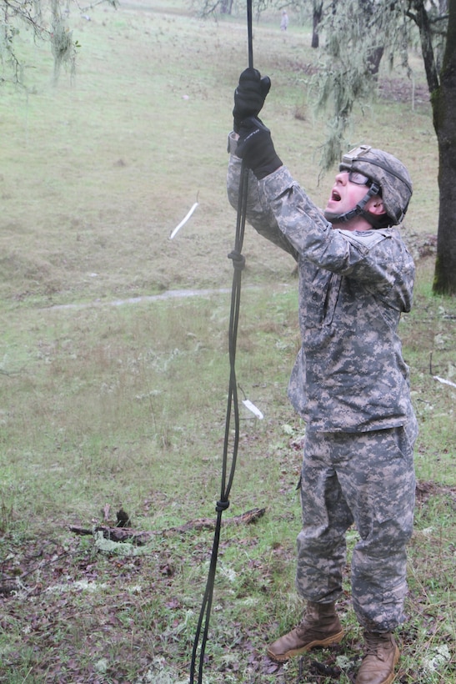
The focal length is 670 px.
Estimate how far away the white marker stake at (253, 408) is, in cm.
680.1
